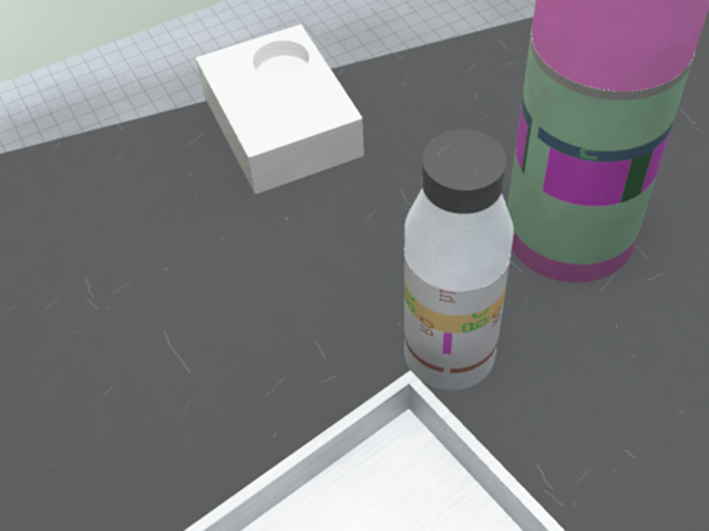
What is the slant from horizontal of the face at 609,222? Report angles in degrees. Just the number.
90
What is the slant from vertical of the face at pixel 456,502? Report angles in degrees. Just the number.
90
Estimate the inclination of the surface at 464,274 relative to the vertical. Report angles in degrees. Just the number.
2
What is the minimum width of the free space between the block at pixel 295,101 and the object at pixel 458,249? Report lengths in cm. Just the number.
10.9
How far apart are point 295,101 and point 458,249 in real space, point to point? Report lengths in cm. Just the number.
18.7
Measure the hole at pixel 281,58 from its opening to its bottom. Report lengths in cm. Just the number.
1.1
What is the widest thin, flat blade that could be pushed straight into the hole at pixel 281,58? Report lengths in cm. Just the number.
3.2
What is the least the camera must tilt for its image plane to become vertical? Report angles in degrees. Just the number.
53
